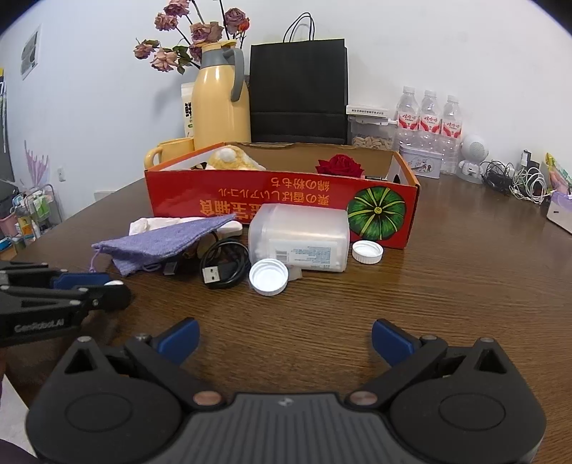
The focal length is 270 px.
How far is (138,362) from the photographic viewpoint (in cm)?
6.9

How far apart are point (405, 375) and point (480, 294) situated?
0.195m

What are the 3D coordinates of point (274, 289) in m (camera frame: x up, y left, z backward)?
(-0.024, 0.009, -0.198)

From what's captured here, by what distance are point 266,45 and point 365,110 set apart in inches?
12.39

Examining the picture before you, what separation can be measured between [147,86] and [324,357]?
3.520ft

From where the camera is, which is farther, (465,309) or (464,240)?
(464,240)

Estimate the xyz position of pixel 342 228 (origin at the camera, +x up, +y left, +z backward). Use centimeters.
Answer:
(2.4, -4.6, -21.5)

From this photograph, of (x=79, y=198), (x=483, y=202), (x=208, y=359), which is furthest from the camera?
(x=79, y=198)

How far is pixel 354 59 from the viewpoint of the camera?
21.97 inches

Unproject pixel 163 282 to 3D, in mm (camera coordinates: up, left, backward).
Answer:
(-22, 110, -219)

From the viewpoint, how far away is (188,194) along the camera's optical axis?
0.295 m

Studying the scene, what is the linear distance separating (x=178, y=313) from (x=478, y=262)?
0.303 m

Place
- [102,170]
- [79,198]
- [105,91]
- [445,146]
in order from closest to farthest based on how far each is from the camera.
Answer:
[445,146]
[105,91]
[102,170]
[79,198]

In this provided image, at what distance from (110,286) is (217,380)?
4.26 inches

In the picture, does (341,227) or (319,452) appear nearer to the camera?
(319,452)

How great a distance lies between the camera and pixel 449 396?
0.164 ft

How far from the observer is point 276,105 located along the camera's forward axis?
1.959 ft

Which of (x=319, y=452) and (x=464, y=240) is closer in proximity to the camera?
(x=319, y=452)

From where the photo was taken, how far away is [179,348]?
0.105 metres

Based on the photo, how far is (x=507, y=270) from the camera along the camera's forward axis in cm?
22.5

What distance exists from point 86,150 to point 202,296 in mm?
1337

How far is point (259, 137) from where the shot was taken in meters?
0.651

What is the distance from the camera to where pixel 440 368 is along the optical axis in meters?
0.076
